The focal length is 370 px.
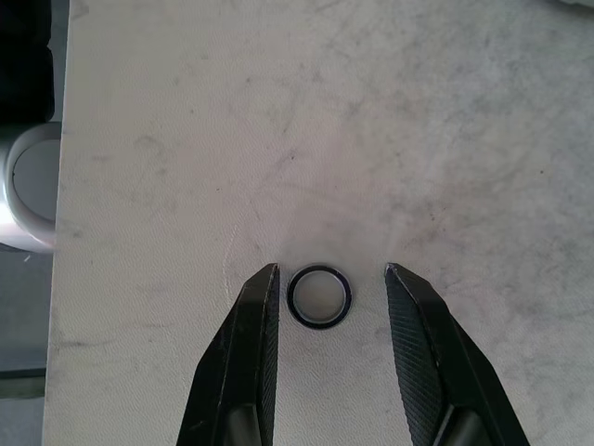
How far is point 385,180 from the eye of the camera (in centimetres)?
11.2

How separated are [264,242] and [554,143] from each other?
0.094 m

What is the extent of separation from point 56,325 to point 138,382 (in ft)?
0.105

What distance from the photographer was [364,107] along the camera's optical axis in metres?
0.114

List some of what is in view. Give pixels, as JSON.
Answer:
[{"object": "small metal ring", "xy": [319, 295]}]

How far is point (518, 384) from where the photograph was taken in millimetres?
106

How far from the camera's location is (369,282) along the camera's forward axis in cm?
10.9

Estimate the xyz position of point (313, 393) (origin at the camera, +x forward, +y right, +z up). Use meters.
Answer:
(0.106, 0.006, -0.050)

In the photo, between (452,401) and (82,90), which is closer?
(452,401)

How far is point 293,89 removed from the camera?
0.116 m

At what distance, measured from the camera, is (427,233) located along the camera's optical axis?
11.0 cm

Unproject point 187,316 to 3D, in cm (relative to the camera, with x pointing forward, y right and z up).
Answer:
(11.1, -3.2, -2.9)

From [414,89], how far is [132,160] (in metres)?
0.092

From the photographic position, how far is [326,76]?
0.116 metres

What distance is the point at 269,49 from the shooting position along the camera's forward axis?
0.385 feet

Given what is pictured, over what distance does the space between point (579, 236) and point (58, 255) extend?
161 mm
